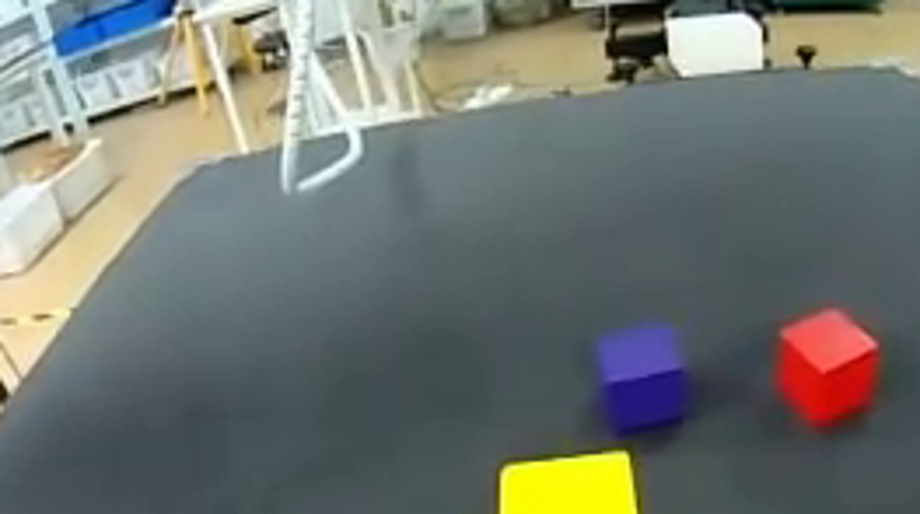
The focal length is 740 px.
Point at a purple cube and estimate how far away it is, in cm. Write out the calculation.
Pixel: (638, 361)
Opposite edges: (637, 331), (652, 427)
Apparent span = √((652 - 637)² + (427 - 331)²) = 97 px
True span ≈ 4.0 cm
Distance = focal length · true span / apparent span = 740 · 4.0 / 97 = 30.5 cm
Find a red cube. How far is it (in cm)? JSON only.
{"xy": [827, 354], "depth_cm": 27.1}
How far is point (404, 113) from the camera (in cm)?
289.1
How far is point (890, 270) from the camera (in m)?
0.35
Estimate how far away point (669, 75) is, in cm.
254.9
